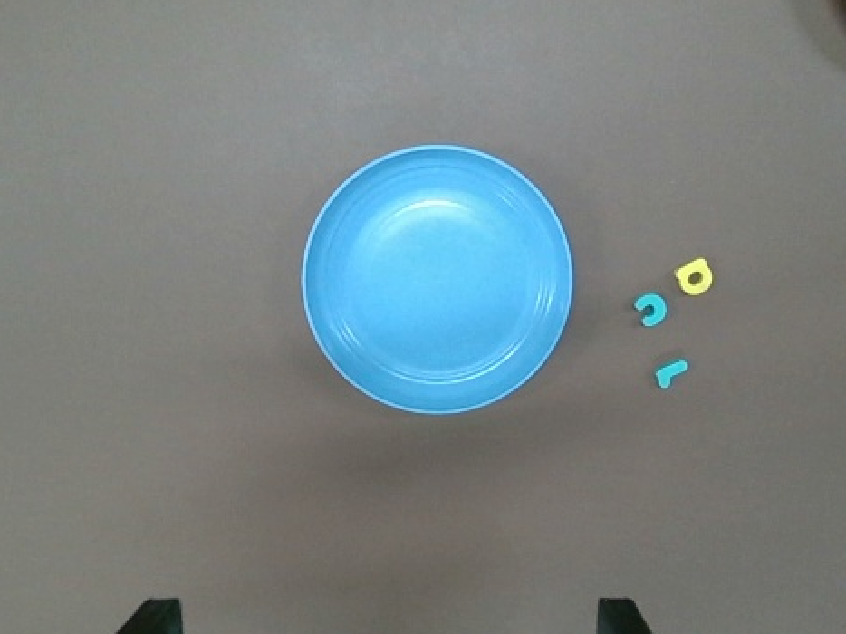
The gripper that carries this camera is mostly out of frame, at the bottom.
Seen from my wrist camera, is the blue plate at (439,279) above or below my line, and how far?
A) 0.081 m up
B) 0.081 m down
A) 0.081 m up
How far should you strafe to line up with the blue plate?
0.011 m to the right
